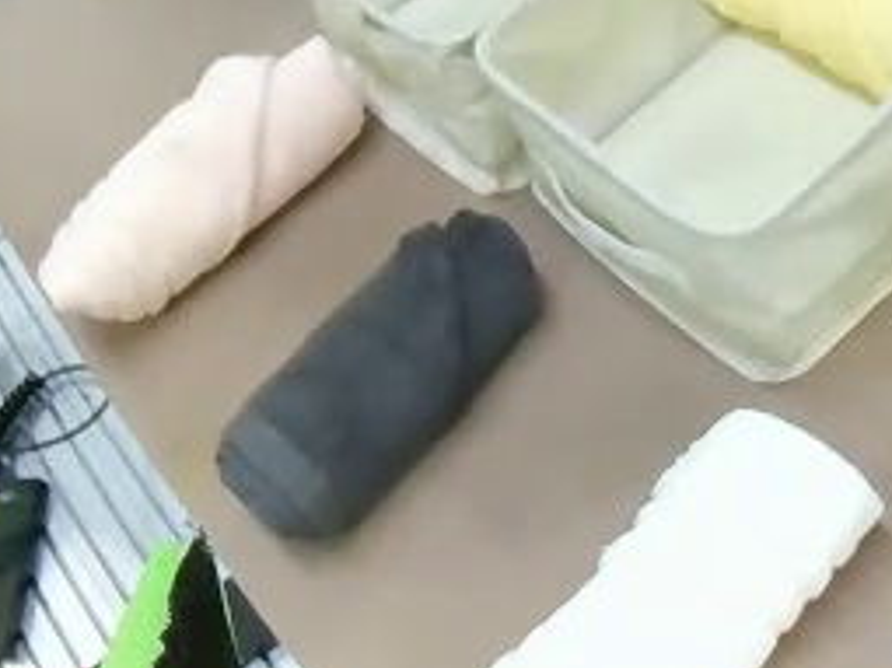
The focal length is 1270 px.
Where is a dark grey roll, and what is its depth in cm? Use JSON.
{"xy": [400, 354], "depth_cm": 65.8}
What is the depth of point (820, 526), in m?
0.54
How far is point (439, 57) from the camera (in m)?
0.71
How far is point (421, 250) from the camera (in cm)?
69.8
